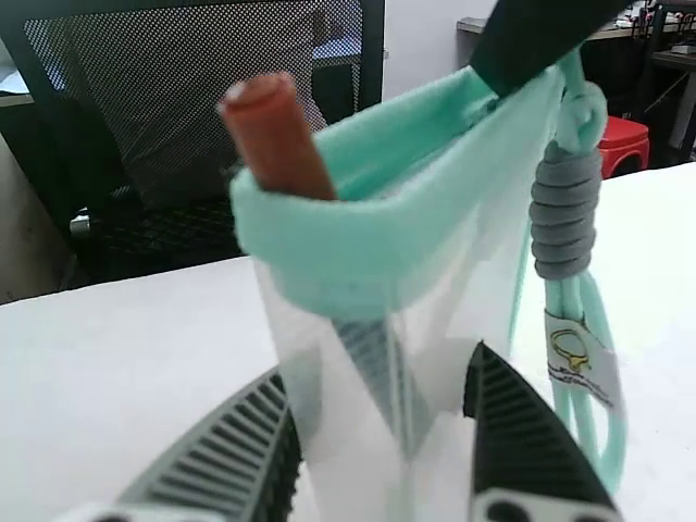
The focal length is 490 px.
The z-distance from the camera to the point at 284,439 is 99 mm.
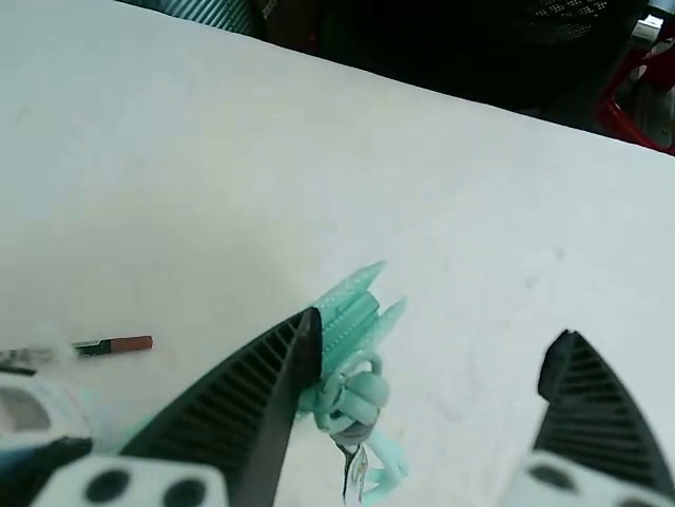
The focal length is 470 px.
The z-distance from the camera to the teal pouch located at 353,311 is 161 mm.
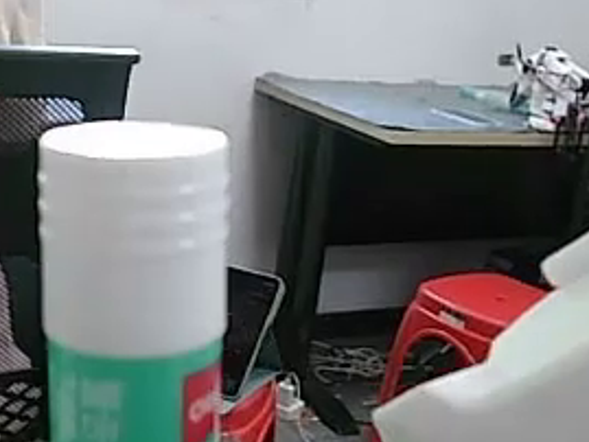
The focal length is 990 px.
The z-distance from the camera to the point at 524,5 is 2642 mm.
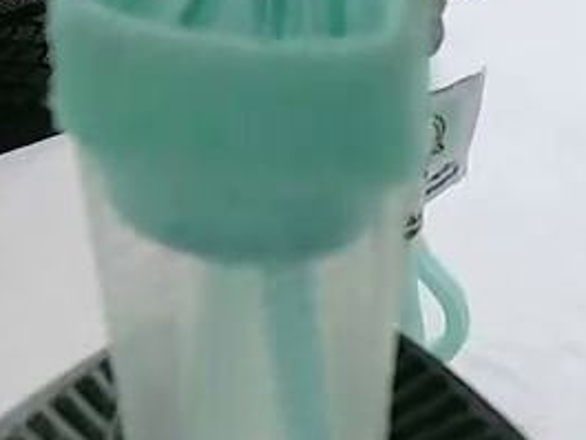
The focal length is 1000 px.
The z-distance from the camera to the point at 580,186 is 395 mm.
